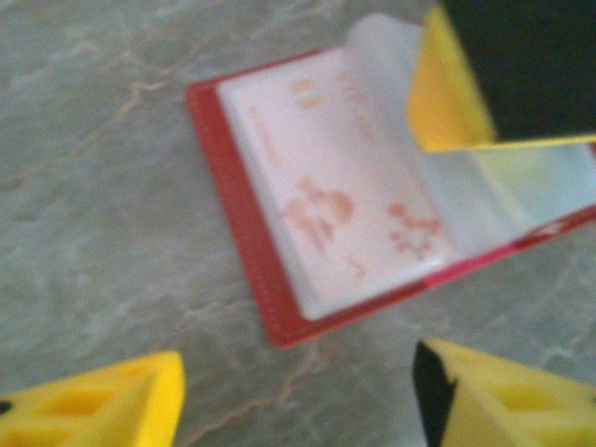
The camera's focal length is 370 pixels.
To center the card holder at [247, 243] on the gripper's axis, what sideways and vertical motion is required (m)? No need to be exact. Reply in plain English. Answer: 0.02 m left and 0.01 m up.
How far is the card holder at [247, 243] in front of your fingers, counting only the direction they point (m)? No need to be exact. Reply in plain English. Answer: 0.04 m in the pointing direction.
